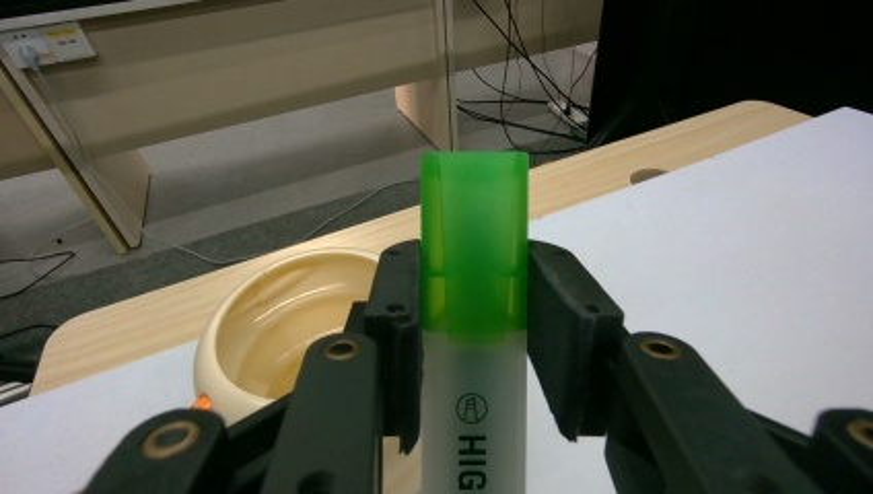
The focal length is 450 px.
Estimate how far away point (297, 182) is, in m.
1.767
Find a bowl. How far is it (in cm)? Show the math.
Position in the image: (287, 307)
Endpoints: (212, 400), (338, 249)
Apparent span = √((338 - 212)² + (400 - 249)²) = 197 px
Real span ≈ 9.0 cm
Depth = focal length × real span / apparent span = 450 × 9.0 / 197 = 20.6 cm
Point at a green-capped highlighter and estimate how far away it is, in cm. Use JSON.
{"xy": [474, 182], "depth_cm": 9.0}
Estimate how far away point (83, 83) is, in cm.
120.0
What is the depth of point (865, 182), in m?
0.393
